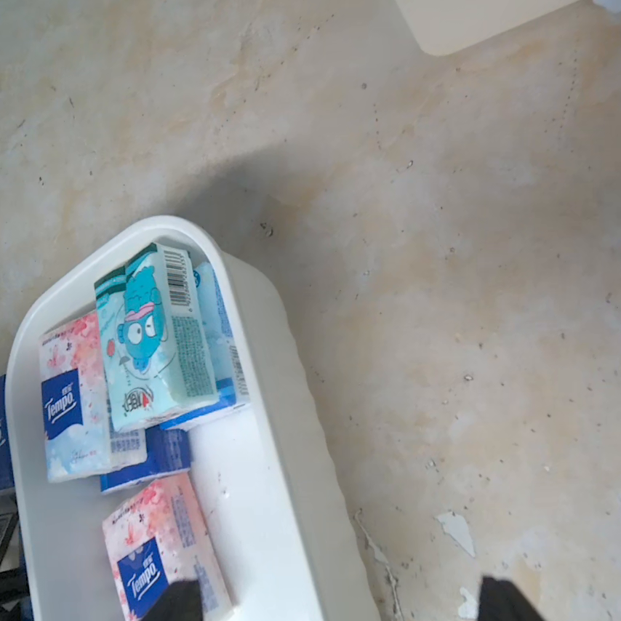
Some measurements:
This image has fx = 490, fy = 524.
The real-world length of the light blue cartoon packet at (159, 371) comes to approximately 75 mm.
